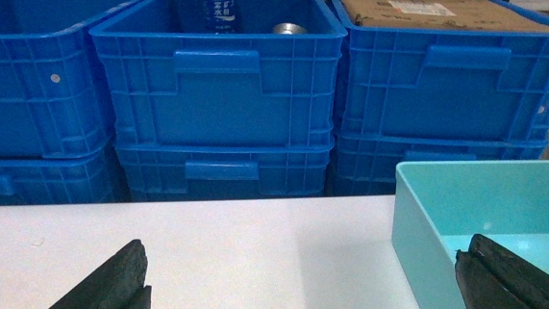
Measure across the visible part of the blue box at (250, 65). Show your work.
Actual span ~ 28.6 cm
Opposite edges: (104, 64), (335, 67)
Apparent span = sqrt((335 - 104)**2 + (67 - 64)**2) = 231 px
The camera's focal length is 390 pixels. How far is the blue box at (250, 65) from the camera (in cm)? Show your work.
Depth = focal length * actual span / apparent span = 390 * 28.6 / 231 = 48.3 cm
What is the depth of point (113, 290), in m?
0.081
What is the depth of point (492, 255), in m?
0.090
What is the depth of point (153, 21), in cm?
68.2
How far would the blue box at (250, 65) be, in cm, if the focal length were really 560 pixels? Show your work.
Depth = focal length * actual span / apparent span = 560 * 28.6 / 231 = 69.3 cm
